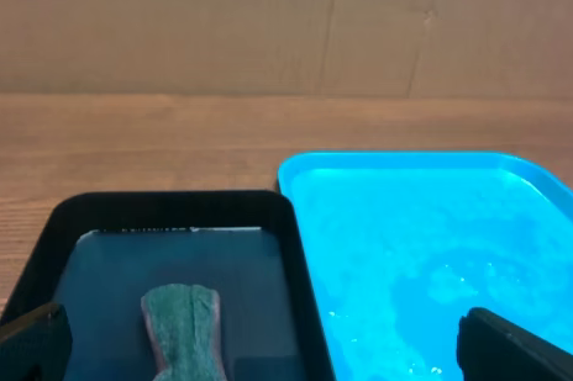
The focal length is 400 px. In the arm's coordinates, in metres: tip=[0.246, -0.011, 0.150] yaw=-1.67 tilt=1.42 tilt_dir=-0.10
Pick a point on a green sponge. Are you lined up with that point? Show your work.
Green sponge: pixel (180, 306)
Going straight down, the gripper lands: below the image
Offset right in the image ≈ -0.043 m
Offset up in the image ≈ 0.103 m
Image right, in the arm's axes = (cos(yaw), sin(yaw)) = (cos(-1.67), sin(-1.67)) = (-0.099, -0.995)
Image up, in the arm's axes = (-sin(yaw), cos(yaw)) = (0.995, -0.099)
Move = offset right · image right + offset up · image up = -0.043 · (-0.099, -0.995) + 0.103 · (0.995, -0.099) = (0.107, 0.033) m
New position = tip + move = (0.246, -0.011) + (0.107, 0.033) = (0.353, 0.022) m
Distance to move = √(0.107² + 0.033²) = 0.112 m
Lined up (within 0.02 m)? 0.112 ≥ 0.02, so no
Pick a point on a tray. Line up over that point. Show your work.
Tray: pixel (443, 232)
Going straight down, the gripper lands: below the image
Offset right in the image ≈ 0.174 m
Offset up in the image ≈ 0.218 m
Image right, in the arm's axes = (cos(yaw), sin(yaw)) = (cos(-1.67), sin(-1.67)) = (-0.099, -0.995)
Image up, in the arm's axes = (-sin(yaw), cos(yaw)) = (0.995, -0.099)
Move = offset right · image right + offset up · image up = 0.174 · (-0.099, -0.995) + 0.218 · (0.995, -0.099) = (0.200, -0.195) m
New position = tip + move = (0.246, -0.011) + (0.200, -0.195) = (0.446, -0.206) m
Distance to move = √(0.200² + (-0.195)²) = 0.279 m
Lined up before moving (within 0.02 m)? 0.279 ≥ 0.02, so no
